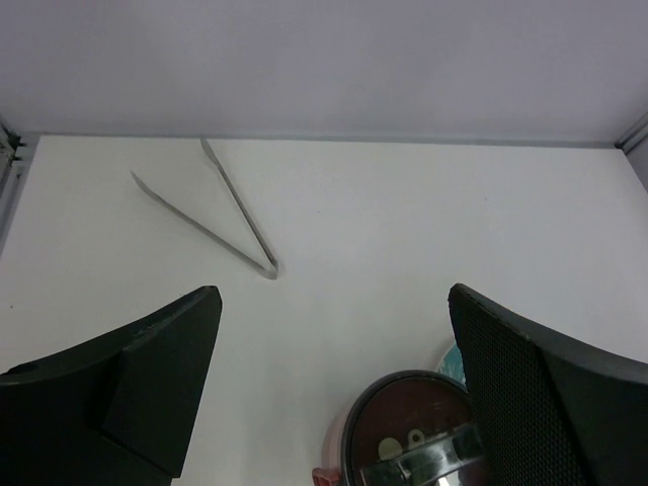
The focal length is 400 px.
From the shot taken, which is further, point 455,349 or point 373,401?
point 455,349

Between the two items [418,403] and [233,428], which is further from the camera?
[233,428]

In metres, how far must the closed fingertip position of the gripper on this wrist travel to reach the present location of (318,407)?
0.396

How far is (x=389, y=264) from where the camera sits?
0.613m

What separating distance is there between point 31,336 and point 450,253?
0.596 meters

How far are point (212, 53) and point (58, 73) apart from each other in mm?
227

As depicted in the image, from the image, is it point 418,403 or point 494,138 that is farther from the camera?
point 494,138

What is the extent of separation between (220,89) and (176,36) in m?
0.099

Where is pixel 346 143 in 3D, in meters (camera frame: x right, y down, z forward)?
(0.032, -0.185, 0.728)

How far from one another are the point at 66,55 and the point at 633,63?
89.7cm

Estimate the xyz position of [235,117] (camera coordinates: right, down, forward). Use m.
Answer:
(-0.161, -0.215, 0.676)

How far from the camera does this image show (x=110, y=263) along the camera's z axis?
55.3 cm

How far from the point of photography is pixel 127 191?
0.614 m

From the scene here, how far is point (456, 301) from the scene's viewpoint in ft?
0.468

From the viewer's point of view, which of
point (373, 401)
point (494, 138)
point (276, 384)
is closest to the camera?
point (373, 401)

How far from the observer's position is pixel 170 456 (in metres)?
0.107

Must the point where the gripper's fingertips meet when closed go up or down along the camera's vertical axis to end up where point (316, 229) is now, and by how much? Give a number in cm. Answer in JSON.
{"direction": "up", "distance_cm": 4.2}

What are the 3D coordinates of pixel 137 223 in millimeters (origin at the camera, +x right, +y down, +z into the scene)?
(-288, -31, 590)

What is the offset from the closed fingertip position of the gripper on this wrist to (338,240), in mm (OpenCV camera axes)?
(14, -24, 473)

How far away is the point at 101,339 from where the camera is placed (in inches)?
3.62

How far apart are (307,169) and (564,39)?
0.456 metres

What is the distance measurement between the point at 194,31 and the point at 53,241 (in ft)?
1.171

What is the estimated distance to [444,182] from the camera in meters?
0.713

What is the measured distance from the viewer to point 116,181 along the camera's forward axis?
2.039 feet

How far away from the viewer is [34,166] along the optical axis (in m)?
0.615

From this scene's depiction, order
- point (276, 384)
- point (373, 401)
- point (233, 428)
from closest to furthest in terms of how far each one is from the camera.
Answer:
1. point (373, 401)
2. point (233, 428)
3. point (276, 384)

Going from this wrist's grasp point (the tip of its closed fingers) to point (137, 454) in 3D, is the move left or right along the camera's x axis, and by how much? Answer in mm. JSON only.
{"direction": "left", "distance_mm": 45}
